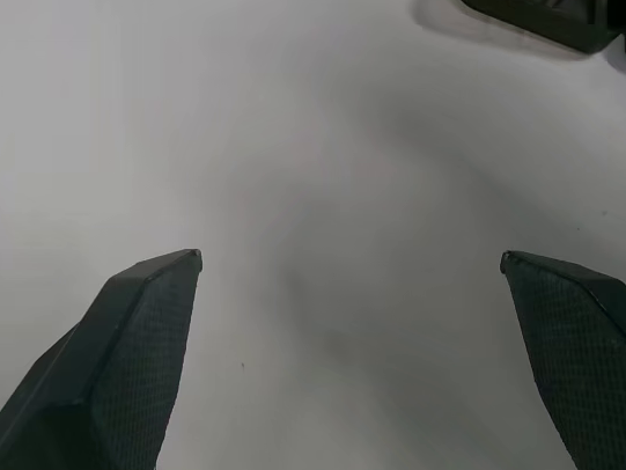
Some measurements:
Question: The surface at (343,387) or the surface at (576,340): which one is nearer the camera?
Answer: The nearer one is the surface at (576,340).

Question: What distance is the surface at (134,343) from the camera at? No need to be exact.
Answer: I'd estimate 0.07 m.

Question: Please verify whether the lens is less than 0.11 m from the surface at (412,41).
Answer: Nope

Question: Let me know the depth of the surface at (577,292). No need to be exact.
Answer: Somewhere near 0.07 m.

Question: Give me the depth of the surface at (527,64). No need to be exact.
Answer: About 0.20 m.

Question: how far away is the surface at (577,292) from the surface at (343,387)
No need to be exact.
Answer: Roughly 0.08 m in a straight line.

